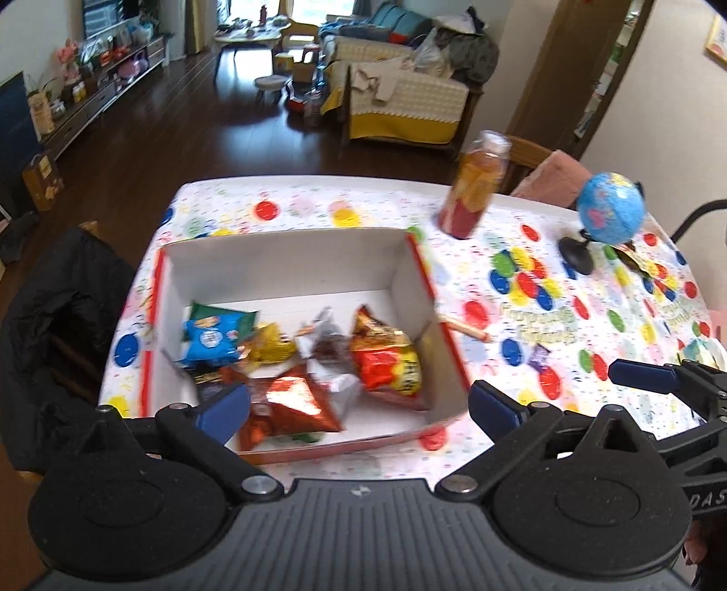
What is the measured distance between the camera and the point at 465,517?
5.0cm

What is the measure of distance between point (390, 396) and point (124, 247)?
150.8 centimetres

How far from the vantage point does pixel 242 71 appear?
2746 millimetres

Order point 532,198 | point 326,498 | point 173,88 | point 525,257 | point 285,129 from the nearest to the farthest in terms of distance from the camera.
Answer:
point 326,498 < point 525,257 < point 532,198 < point 285,129 < point 173,88

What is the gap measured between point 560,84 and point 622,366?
97.26 inches

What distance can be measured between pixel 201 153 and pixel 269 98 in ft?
3.23

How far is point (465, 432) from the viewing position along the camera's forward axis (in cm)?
35.6

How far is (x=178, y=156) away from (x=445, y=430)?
6.955 ft

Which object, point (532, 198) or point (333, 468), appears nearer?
point (333, 468)

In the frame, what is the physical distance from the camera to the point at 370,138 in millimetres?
1903

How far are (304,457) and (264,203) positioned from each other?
1.284 ft

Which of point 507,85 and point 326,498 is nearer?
point 326,498

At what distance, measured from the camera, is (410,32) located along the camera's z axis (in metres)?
2.17

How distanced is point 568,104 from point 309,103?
1.90 m

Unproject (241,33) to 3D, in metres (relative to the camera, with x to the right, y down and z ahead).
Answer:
(-1.114, -2.543, 2.319)

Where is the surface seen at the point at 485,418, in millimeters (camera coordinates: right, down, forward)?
(46, 43, 115)

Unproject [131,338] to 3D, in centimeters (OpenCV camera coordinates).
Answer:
(-27.8, 4.2, 34.7)

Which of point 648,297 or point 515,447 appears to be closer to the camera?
point 515,447

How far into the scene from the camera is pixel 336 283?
16.59 inches

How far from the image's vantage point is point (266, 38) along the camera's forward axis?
2335 mm

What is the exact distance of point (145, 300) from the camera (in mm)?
380

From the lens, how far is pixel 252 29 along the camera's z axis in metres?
2.34

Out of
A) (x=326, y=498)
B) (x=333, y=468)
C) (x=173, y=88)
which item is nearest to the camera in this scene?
(x=326, y=498)
